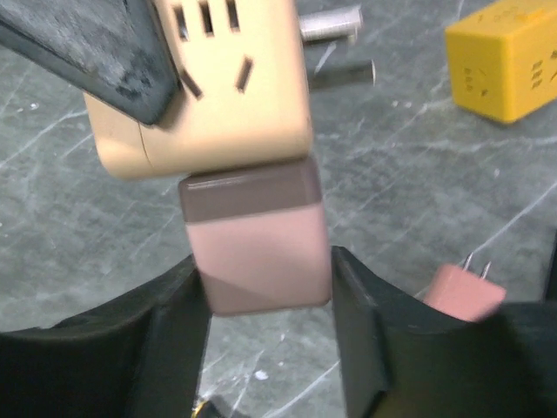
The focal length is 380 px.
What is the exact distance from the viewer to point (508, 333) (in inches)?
1.36

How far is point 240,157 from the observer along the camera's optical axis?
0.099 meters

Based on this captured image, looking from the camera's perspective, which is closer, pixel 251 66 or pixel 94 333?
pixel 94 333

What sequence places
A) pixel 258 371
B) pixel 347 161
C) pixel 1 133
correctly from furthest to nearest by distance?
pixel 1 133, pixel 347 161, pixel 258 371

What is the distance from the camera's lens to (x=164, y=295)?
0.094 metres

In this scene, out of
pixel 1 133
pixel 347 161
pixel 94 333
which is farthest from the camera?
pixel 1 133

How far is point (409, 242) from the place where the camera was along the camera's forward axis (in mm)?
271

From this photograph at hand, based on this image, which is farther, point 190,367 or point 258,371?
point 258,371

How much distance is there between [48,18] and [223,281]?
0.261 ft

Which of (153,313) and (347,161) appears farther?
(347,161)

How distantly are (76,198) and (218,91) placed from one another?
253mm

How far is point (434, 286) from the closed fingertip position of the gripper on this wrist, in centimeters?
14.6

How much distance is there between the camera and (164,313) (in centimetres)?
8.6

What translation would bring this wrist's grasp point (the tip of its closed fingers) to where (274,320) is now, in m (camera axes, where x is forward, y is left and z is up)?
(0.116, 0.001, -0.060)

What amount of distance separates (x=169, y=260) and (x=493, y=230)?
239 mm

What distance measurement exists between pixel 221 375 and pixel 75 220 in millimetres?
162

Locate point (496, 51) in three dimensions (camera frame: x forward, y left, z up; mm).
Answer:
(225, -134, 96)

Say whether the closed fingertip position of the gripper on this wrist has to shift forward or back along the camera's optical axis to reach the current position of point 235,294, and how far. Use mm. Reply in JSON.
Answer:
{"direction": "back", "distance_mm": 31}

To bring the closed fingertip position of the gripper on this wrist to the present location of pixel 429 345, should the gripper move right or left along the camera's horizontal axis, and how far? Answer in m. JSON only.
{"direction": "right", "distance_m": 0.020}

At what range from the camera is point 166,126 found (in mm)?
96

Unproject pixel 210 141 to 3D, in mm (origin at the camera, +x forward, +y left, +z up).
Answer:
(97, 17, 17)

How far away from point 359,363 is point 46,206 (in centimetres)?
29.6

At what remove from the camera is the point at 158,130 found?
0.097 m

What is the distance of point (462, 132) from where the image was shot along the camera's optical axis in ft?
0.945

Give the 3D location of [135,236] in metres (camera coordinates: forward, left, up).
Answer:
(0.289, 0.108, -0.021)

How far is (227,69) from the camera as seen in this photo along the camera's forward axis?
0.092 meters

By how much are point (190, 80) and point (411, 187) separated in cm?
22.4
